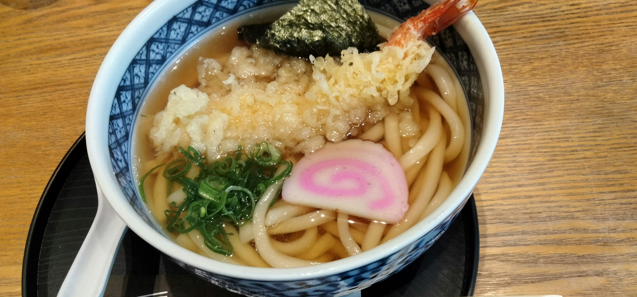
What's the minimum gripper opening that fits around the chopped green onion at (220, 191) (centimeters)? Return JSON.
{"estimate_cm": 6}
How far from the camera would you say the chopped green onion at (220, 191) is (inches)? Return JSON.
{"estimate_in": 8}
